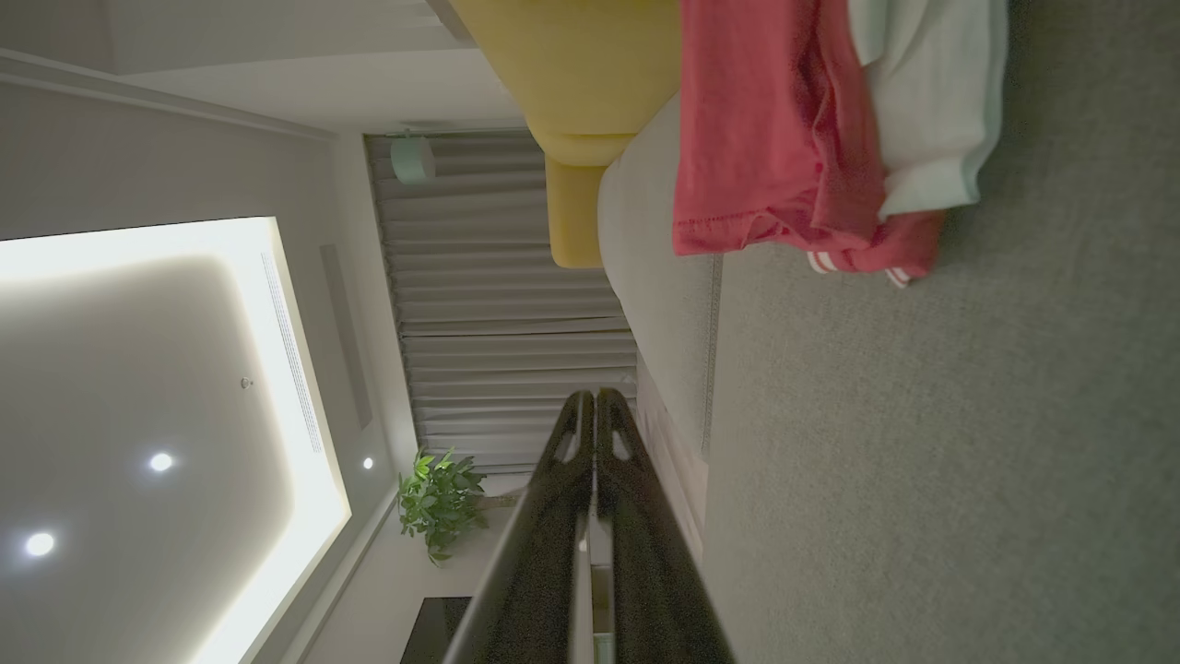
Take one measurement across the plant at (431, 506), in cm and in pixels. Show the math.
Real size ≈ 72.1 cm
Edges: (401, 531), (475, 472)
Size in the image = √((475 − 401)² + (531 − 472)²) = 95 px
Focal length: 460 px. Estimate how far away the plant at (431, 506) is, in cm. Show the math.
Distance from the camera = focal length × real size ÷ size in the image = 460 × 72.1 ÷ 95 = 349.1 cm
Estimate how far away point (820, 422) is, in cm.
21.4
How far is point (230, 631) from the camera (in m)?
2.435
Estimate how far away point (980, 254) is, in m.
0.129
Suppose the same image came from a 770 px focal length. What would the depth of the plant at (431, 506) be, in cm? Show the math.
Distance from the camera = focal length × real size ÷ size in the image = 770 × 72.1 ÷ 95 = 584.4 cm
